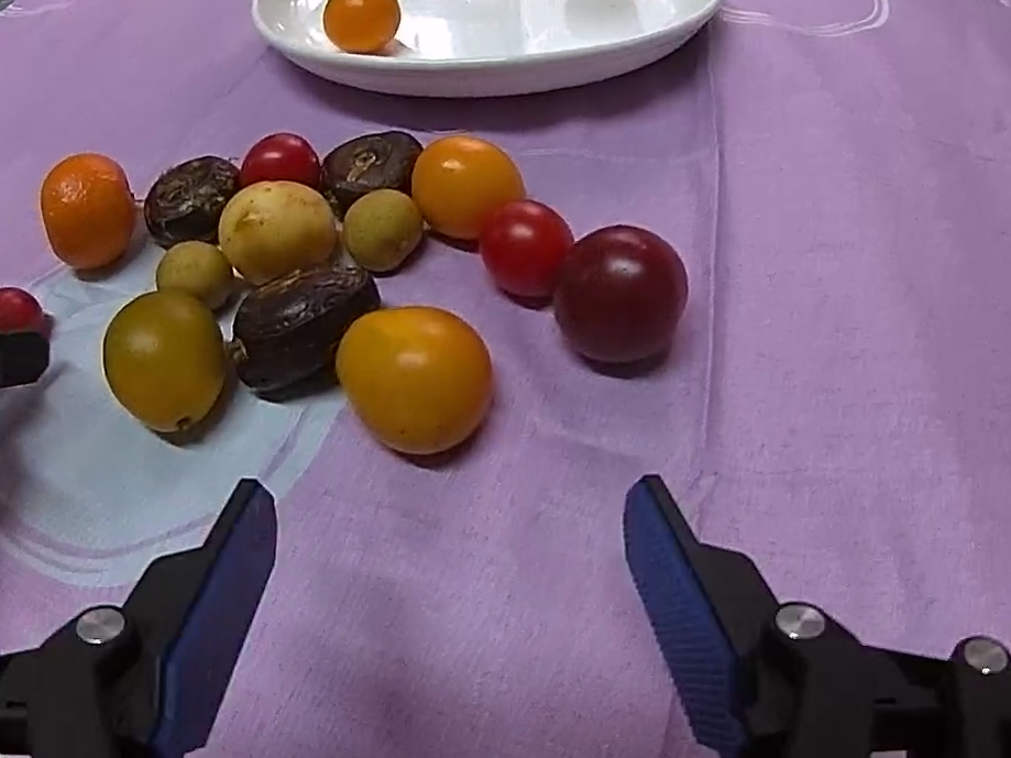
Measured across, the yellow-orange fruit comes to four centimetres.
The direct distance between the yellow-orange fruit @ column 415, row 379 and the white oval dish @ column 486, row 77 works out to fifteen centimetres.
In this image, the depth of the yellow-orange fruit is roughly sixteen centimetres.
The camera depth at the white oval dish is twenty-six centimetres.
